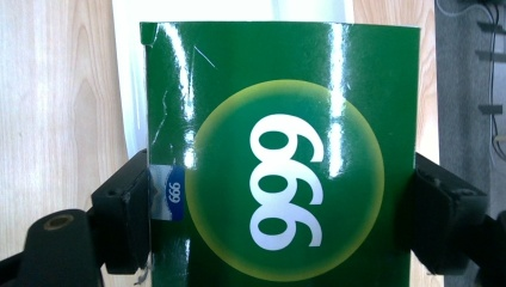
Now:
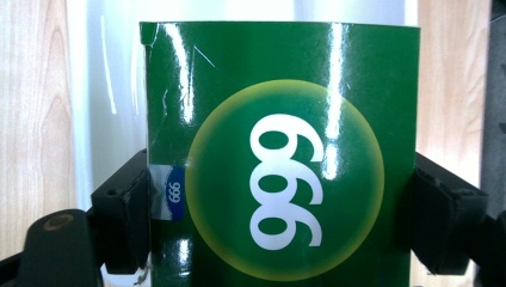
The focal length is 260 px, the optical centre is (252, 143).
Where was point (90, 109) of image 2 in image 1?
[111, 88]
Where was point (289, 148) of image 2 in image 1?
moved
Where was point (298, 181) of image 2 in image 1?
moved
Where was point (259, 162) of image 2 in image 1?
moved
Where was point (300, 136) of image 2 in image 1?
moved
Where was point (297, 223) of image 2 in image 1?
moved
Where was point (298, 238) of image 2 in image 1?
moved
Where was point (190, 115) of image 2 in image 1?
moved
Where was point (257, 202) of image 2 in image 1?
moved
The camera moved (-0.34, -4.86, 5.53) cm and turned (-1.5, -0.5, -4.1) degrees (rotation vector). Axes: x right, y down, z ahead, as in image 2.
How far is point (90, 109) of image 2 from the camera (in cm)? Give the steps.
Same point in image 1: (111, 88)
Lens distortion: small
Corrected for the turn = (111, 88) rotated by (1.5, 0.5, 4.1) degrees = (118, 71)
Parallax in y = 71 − 109 = -38 px
Pixels from centre = 71 − 143 = -72 px
Depth = (focal length × move down − pixels from centre × move ahead) / parallax = (260 × (-4.86) − (-72) × 5.53) / (-38) = (-1263.6 − (-398.16)) / (-38) = -865.44 / (-38) = 22.8 cm
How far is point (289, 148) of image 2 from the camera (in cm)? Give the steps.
Same point in image 1: it moved, so can't triangulate
Estimated depth ≈ 7.4 cm
